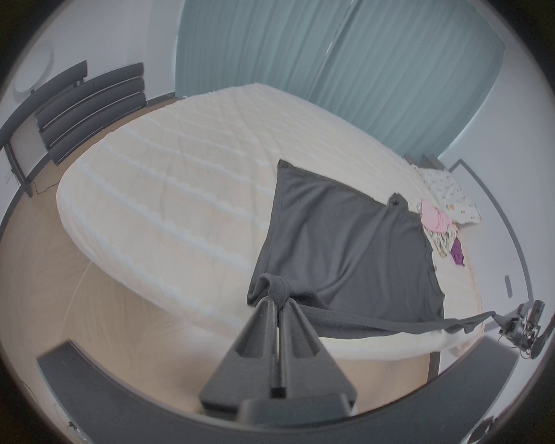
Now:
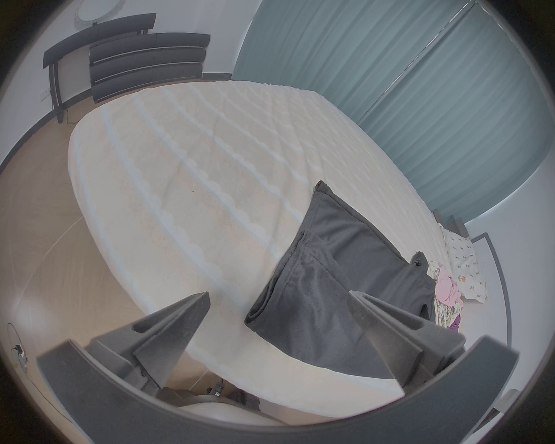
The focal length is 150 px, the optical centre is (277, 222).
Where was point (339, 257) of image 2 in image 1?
[313, 213]
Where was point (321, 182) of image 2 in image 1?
[280, 160]
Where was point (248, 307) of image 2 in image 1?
[252, 268]
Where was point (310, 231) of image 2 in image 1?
[282, 199]
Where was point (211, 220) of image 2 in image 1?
[203, 215]
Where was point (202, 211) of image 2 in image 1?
[194, 211]
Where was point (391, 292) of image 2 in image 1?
[372, 232]
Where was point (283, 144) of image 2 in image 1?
[240, 140]
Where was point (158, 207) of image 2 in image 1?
[160, 219]
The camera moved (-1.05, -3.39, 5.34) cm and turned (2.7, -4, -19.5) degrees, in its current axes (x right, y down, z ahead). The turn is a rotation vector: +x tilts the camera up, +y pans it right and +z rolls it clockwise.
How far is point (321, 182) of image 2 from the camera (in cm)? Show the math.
Match in image 1: (280, 160)
Lens distortion: small
With the camera's turn undone = (280, 160) rotated by (-2.7, 4, 19.5) degrees = (309, 174)
Disparity in x = 309 - 321 = -12 px
Pixels from centre = 309 - 277 = 32 px
Depth = (focal length × move right - pixels from centre × move ahead) / disparity = (150 × (-1.05) - 32 × 5.34) / (-12) = (-157.5 - 170.88) / (-12) = -328.38 / (-12) = 27.4 cm
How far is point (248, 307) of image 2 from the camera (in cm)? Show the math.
Match in image 1: (252, 268)
Lens distortion: too large to triangulate
Depth by eye ≈ 15.2 cm
